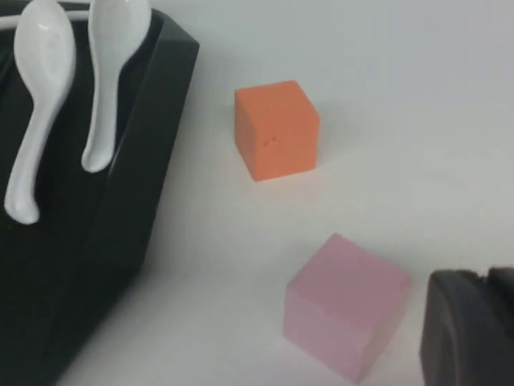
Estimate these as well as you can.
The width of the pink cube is 1.7 inches.
